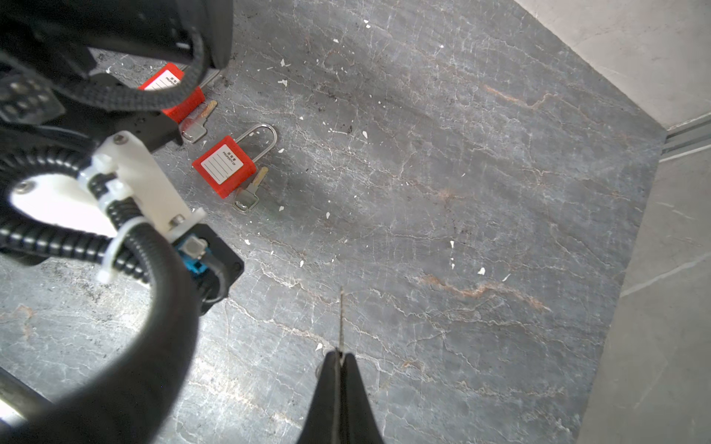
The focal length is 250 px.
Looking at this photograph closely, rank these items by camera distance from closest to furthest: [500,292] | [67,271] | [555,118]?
[67,271], [500,292], [555,118]

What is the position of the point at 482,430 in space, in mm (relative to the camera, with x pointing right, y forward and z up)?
(154, 268, -210)

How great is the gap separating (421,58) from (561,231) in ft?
0.95

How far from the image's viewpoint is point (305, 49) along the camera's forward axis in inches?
12.15

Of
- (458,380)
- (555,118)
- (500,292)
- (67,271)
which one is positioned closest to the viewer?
(67,271)

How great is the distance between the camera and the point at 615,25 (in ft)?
1.21

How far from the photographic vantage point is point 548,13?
395 mm

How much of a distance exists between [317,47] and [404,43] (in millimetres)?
122

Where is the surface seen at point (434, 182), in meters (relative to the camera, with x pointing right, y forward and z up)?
(0.118, 0.311, 0.045)

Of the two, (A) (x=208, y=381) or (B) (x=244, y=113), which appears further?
(B) (x=244, y=113)

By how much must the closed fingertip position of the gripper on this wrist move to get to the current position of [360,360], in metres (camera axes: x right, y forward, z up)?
(0.023, 0.162, -0.083)

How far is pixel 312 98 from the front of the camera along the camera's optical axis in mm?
299

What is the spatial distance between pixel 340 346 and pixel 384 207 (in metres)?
0.15

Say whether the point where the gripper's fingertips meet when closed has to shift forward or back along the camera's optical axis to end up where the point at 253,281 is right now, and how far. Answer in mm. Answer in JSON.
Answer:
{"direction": "forward", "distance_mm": 157}

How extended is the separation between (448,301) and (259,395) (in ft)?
0.71

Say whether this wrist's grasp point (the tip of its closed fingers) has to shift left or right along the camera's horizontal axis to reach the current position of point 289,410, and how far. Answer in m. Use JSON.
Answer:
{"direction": "left", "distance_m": 0.047}

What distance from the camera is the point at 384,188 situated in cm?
29.6

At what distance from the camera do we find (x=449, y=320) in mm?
283

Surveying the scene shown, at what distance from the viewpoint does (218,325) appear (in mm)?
239

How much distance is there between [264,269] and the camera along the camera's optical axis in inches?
10.04

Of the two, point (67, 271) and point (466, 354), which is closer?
point (67, 271)

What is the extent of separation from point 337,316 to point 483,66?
1.244 ft

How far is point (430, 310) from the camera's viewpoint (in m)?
0.28

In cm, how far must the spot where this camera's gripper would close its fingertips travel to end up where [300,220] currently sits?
18.9

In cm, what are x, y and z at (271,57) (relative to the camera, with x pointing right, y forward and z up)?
(-8.1, 29.8, 18.3)

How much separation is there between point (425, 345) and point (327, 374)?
232 millimetres

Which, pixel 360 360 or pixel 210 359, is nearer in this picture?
pixel 210 359
